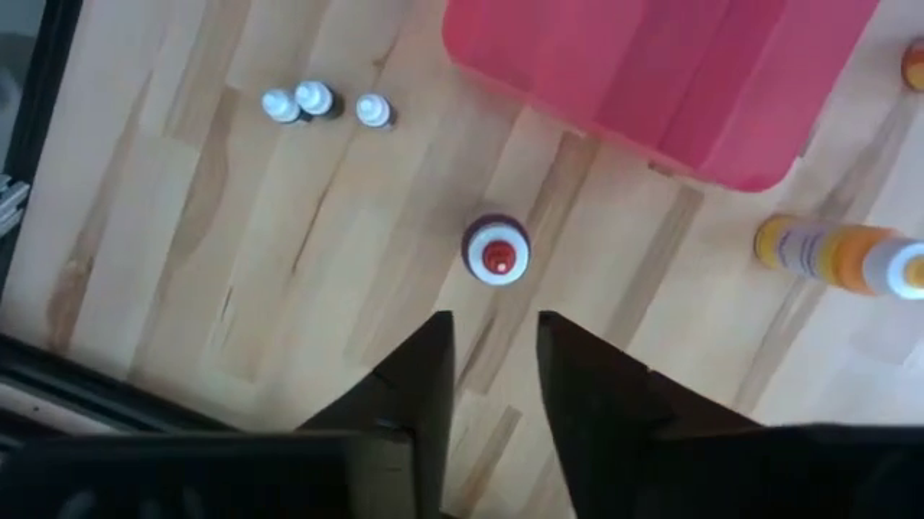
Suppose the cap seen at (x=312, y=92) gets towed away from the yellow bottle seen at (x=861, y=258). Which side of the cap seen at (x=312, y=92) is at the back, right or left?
Right

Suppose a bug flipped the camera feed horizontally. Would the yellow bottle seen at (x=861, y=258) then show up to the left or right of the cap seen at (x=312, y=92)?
Left

